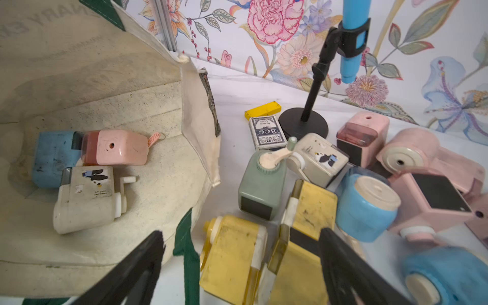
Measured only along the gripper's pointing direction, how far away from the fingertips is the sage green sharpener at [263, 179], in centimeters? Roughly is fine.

Around 13 cm forward.

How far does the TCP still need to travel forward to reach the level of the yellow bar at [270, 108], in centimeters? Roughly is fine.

Around 36 cm forward.

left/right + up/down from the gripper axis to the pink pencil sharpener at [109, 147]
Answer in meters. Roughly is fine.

Go 0.21 m to the left and 0.04 m down.

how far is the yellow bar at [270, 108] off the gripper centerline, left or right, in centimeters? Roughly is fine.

Something like 8 cm to the right.

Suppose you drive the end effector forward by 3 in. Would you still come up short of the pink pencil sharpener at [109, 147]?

Yes

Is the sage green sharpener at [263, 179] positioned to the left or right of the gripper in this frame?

The sage green sharpener at [263, 179]? right.

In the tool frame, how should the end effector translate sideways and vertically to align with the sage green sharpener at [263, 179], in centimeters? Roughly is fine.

To center the sage green sharpener at [263, 179] on the tool axis, the gripper moves 3 cm to the right and 6 cm down.

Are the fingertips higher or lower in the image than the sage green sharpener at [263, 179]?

The fingertips are lower in the image.

